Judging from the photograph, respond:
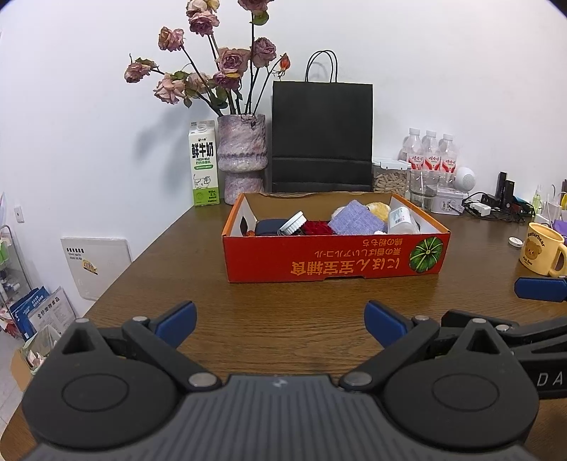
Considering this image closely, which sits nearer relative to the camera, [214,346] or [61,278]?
[214,346]

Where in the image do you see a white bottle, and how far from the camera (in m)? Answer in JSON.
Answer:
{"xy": [400, 221], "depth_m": 0.374}

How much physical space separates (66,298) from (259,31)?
152.1cm

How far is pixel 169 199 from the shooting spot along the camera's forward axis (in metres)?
0.820

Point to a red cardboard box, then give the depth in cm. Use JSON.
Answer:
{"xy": [333, 259], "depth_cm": 34.3}

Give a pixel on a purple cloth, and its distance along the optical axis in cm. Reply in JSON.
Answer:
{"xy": [356, 222], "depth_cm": 42.5}

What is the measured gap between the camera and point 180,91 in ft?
1.658

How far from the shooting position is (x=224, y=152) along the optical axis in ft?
2.102

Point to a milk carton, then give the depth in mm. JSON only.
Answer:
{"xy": [204, 163], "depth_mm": 671}

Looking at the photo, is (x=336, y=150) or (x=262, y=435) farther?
(x=336, y=150)

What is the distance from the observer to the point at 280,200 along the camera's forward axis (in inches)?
21.40

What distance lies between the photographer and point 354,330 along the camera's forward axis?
0.269 meters

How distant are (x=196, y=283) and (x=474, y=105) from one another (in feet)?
3.109

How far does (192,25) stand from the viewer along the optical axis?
0.383 meters

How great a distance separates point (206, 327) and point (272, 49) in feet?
1.839

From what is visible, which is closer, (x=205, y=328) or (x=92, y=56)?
(x=205, y=328)

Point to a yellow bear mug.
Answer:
[542, 253]

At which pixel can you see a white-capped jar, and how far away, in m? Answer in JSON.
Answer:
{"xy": [292, 223], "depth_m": 0.380}

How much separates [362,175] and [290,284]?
411 millimetres

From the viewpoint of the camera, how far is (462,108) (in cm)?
63.0

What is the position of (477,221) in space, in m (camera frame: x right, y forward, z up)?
(0.544, 0.587, 0.043)

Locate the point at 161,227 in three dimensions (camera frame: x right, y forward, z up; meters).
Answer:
(-0.419, 0.862, 0.035)

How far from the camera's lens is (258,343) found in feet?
0.848
